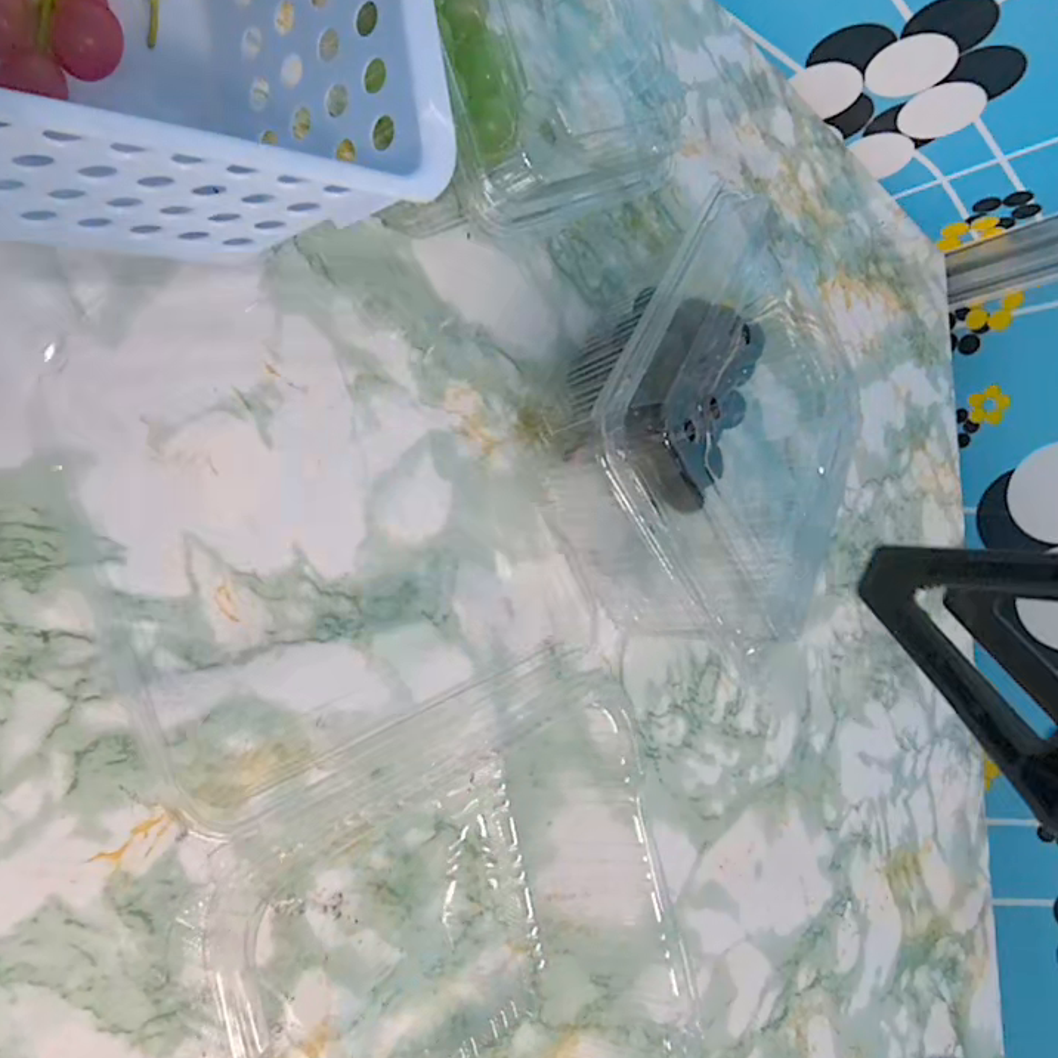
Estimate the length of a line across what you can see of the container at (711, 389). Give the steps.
Physical span ≈ 23.2 cm
Edge pixels: (673, 631), (747, 196)
Apparent span = √((747 - 673)² + (631 - 196)²) = 441 px
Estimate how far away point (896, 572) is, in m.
0.271
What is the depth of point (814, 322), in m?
0.625
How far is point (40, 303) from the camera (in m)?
0.268
